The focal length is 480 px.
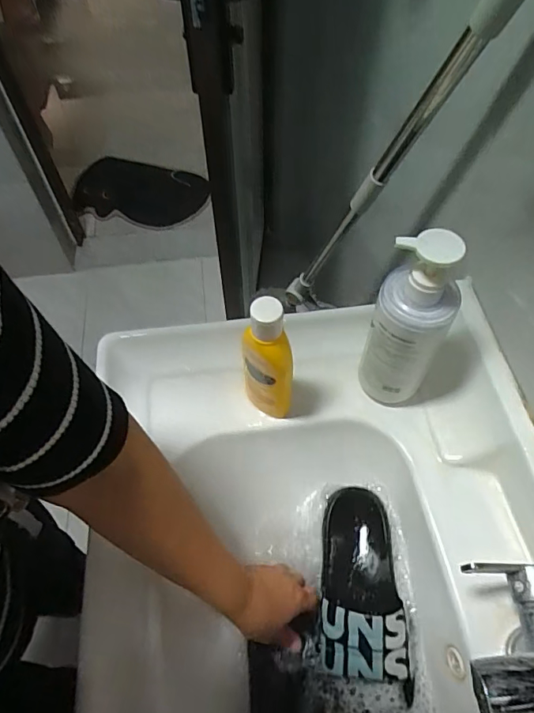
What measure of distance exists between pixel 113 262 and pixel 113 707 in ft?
5.62

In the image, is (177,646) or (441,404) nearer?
(177,646)

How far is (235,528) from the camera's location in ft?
1.98

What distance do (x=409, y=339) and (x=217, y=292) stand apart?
132.8 cm

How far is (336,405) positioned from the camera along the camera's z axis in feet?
1.99

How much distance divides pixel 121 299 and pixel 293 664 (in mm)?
1461

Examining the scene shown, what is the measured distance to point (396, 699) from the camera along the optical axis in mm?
520

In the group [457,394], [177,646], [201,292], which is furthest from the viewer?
[201,292]

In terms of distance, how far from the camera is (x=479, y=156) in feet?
1.89

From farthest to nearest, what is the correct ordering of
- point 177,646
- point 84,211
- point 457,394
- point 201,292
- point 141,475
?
point 84,211 → point 201,292 → point 457,394 → point 177,646 → point 141,475

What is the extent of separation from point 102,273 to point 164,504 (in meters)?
1.62

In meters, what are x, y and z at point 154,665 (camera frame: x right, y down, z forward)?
(-0.110, 0.304, 0.470)

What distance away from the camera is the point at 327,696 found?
0.52 metres

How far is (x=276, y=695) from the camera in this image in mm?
518

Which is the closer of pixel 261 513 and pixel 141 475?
pixel 141 475

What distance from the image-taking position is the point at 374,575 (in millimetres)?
578

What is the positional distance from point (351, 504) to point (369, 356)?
7.94 inches

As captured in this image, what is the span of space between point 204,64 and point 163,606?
0.72 meters

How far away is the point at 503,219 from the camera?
0.56 m

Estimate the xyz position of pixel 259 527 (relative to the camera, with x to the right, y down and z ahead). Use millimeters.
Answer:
(-9, 216, 605)

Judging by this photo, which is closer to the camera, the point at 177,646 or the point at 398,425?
the point at 177,646

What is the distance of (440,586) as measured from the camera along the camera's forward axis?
0.57 metres

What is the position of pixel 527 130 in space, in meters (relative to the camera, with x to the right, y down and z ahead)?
(0.259, -0.225, 0.477)
